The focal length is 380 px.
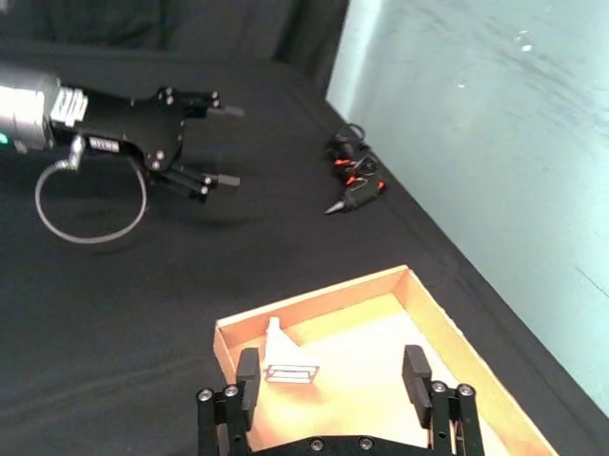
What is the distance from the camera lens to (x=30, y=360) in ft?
0.88

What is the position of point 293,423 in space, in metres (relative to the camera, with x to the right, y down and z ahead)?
(-0.008, 0.150, 0.287)

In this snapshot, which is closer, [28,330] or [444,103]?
[28,330]

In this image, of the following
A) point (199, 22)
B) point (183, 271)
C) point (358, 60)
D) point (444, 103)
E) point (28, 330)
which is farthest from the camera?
point (358, 60)

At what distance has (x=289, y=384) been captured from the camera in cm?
30.7

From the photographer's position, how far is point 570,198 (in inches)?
23.78

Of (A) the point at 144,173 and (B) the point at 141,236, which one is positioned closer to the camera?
(A) the point at 144,173

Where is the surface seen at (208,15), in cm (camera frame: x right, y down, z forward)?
(-18.5, -41.7, 72.6)

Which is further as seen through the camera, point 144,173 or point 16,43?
point 16,43

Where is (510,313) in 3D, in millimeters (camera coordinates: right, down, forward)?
(236, 98, 425)

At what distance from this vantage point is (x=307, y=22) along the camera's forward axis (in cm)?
82.3

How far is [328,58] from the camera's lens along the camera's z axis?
925 mm

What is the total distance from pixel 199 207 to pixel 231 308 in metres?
0.13

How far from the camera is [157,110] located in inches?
12.34

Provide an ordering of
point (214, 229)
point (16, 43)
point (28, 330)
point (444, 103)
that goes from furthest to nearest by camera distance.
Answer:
point (444, 103) → point (16, 43) → point (214, 229) → point (28, 330)

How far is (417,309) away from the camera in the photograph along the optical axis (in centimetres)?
37.8

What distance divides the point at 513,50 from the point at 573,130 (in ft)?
0.59

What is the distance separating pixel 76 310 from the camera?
0.30 metres

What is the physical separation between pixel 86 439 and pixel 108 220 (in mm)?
202

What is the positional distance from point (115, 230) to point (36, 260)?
0.07 m

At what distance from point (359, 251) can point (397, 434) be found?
0.20 m

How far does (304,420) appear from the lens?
290 mm

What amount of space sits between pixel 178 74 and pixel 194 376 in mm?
516
